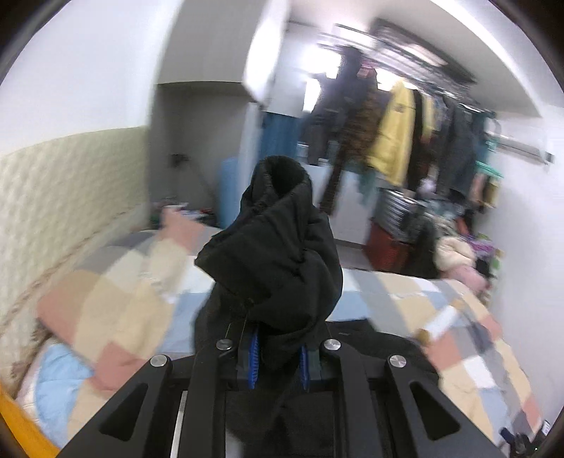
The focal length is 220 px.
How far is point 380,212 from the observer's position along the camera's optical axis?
7.131ft

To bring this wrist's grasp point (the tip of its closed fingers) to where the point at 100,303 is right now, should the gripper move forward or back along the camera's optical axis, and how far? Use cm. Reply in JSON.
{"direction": "forward", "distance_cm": 29.1}

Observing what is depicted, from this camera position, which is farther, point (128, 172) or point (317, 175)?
point (317, 175)

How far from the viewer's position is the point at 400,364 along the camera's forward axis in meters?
0.061

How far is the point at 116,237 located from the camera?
0.727 meters

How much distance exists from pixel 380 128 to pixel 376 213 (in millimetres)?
1354

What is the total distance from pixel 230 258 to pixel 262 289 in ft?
0.064

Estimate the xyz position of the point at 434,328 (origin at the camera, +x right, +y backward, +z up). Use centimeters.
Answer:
(56.3, -59.9, -29.7)

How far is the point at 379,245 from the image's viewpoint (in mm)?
2150

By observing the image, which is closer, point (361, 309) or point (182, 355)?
point (182, 355)

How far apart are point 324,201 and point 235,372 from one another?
4.830 ft

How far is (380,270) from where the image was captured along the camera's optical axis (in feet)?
6.793

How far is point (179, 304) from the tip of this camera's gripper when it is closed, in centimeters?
58.9

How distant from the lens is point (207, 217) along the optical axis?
47.61 inches

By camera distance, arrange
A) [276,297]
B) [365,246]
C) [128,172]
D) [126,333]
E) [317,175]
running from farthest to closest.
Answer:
1. [365,246]
2. [317,175]
3. [128,172]
4. [126,333]
5. [276,297]

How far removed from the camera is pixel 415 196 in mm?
2071

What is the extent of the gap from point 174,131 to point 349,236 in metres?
2.138

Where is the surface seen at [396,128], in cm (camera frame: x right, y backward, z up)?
(71.0, -102.8, 71.0)

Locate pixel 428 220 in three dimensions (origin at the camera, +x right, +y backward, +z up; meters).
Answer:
(1.485, -1.785, 0.261)

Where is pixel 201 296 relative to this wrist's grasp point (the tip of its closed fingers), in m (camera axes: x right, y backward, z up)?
(-0.251, -0.535, -0.130)

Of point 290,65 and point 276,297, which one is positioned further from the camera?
point 290,65

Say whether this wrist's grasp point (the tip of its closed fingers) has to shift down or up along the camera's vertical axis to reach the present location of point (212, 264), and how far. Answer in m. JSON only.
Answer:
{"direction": "up", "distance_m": 0.027}

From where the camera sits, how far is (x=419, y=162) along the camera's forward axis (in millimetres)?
1047

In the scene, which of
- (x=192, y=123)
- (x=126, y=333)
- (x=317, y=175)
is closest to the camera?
(x=126, y=333)

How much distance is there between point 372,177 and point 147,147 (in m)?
1.637

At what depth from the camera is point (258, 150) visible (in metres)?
1.879

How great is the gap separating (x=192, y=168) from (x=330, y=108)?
3.208 ft
